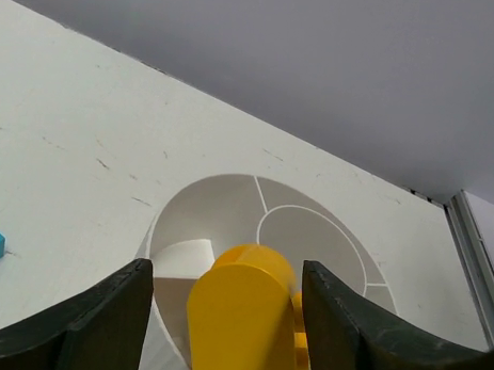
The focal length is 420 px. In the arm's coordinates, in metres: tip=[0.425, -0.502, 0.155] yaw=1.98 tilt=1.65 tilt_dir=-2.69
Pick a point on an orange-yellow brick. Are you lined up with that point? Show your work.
Orange-yellow brick: at (243, 334)
Where the gripper would land if it went straight down: (180, 330)
Error right in the picture ≈ 0.011 m
Error up in the picture ≈ -0.021 m
Picture right, in the arm's axes = (cos(yaw), sin(yaw)) = (cos(1.98), sin(1.98)) = (-0.398, 0.917)
Picture up, in the arm's axes = (-sin(yaw), cos(yaw)) = (-0.917, -0.398)
Move = error right × picture right + error up × picture up = 0.011 × (-0.398, 0.917) + (-0.021) × (-0.917, -0.398) = (0.015, 0.018) m
Goal = tip + move = (0.425, -0.502) + (0.015, 0.018) = (0.440, -0.484) m
Distance to move = √(0.015² + 0.018²) = 0.023 m
Lined up (within 0.02 m)? 0.023 ≥ 0.02, so no
